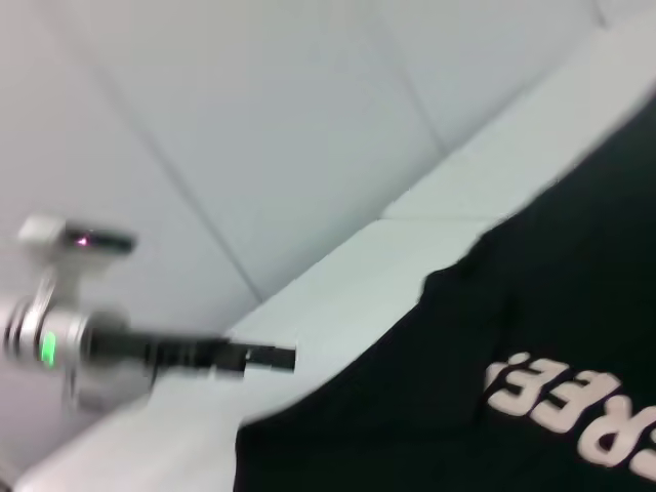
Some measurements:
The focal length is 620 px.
**Is the shirt seen at 492,338 more in the foreground than the pale wall seen at 256,101?
a: No
b: Yes**
b

**The point at 270,239 further away than the point at 537,38?
a: No
b: Yes**
a

**Depth reading at the point at 537,136?
a: 175.0 centimetres
b: 86.2 centimetres
c: 721.4 centimetres
d: 355.4 centimetres**
b

